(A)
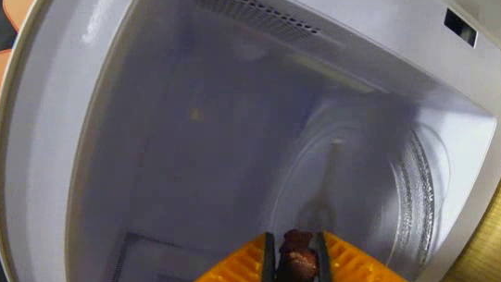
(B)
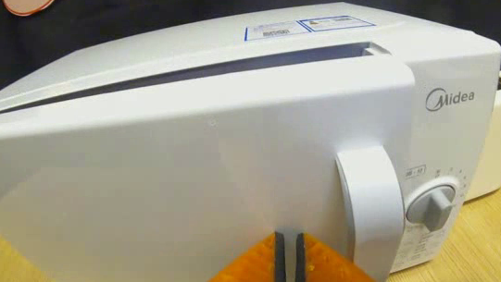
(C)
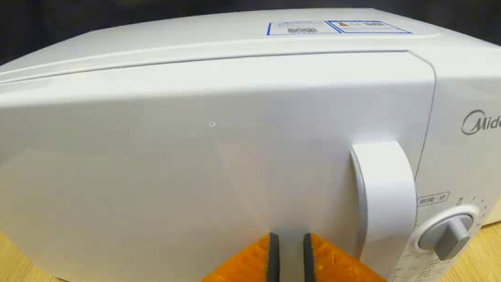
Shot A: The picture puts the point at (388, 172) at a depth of 0.18 m.
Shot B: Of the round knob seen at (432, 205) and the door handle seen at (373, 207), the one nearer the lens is the door handle.
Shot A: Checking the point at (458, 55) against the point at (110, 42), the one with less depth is the point at (110, 42).
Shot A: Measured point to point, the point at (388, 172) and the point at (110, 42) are 0.17 m apart.
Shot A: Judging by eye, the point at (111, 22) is 0.07 m from the camera.
